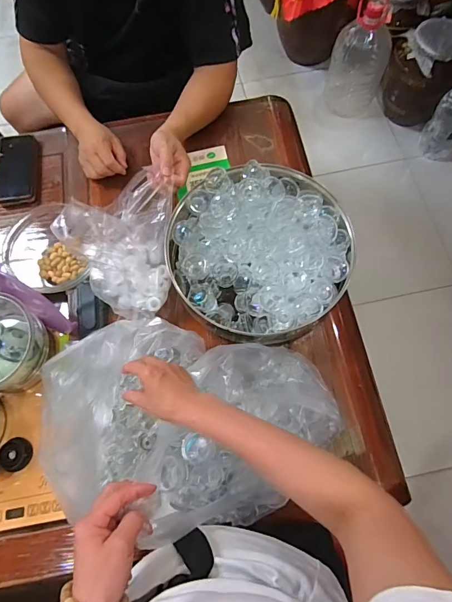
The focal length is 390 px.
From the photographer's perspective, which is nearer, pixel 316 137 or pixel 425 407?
pixel 425 407

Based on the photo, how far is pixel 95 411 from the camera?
50.5 centimetres

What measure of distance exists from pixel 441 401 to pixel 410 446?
0.19 m

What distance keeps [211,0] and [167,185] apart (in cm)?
37.9

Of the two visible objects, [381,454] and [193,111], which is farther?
[193,111]

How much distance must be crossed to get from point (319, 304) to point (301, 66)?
4.928ft

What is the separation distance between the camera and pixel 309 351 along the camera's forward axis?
2.197ft

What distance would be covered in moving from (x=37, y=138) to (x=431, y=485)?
1.47m

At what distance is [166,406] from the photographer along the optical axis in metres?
0.46

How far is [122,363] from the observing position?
53.4 centimetres

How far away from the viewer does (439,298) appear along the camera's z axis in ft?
4.74

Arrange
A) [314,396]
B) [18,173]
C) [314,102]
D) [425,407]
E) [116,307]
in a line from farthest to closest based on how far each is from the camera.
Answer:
[314,102] → [425,407] → [18,173] → [116,307] → [314,396]

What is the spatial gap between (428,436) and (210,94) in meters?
1.27

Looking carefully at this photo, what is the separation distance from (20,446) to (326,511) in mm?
519

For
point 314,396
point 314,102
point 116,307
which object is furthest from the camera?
point 314,102

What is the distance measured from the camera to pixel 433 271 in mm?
1524

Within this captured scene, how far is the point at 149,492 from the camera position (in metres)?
0.41

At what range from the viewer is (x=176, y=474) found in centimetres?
55.4

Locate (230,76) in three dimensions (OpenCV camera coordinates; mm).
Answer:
(9, -463, 784)

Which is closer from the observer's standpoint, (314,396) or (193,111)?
(314,396)

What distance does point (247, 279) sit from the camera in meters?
0.67

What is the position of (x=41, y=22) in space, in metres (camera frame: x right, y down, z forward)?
(-0.383, -0.580, 0.794)

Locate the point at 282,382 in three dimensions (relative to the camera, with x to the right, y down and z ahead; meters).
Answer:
(0.086, 0.124, 0.592)
